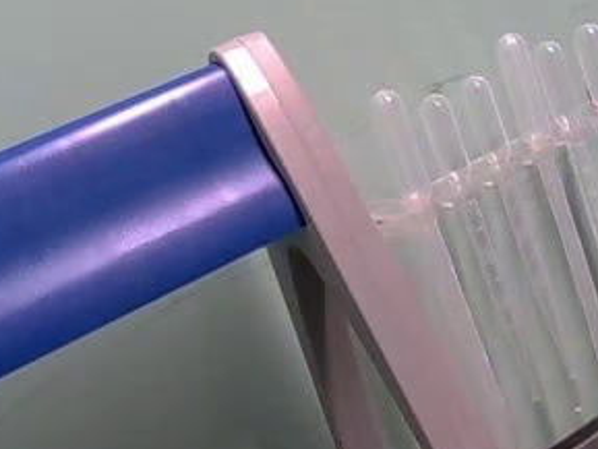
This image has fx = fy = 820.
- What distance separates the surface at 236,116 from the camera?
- 30.5cm
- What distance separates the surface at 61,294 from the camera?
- 28.3cm
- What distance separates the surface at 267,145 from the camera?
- 30.3cm
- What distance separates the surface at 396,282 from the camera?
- 31.2cm
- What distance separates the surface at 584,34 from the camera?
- 53.7cm
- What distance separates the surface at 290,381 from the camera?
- 47.5cm
